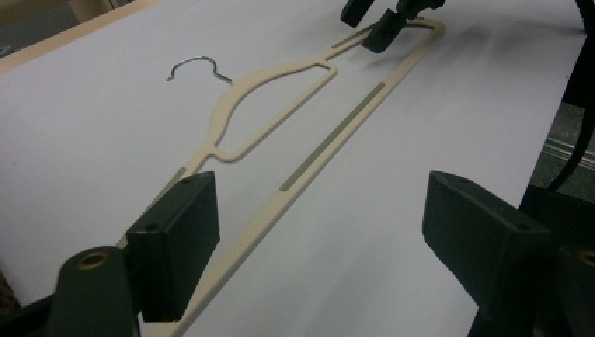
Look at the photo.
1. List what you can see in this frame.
Beige hanger with a hook, white table, black gripper fingers, black cable
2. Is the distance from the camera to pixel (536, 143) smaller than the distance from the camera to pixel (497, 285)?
no
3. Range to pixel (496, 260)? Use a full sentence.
The distance from the camera to pixel (496, 260) is 7.0 cm.
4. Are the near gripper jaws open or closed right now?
They're open, with a wide gap between them.
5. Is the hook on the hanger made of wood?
No, the hook is shiny metal.
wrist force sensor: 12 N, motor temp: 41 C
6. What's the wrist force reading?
12 N
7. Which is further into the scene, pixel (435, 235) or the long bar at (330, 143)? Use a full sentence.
Measured from the camera, the farther of pixel (435, 235) and the long bar at (330, 143) is the long bar at (330, 143).
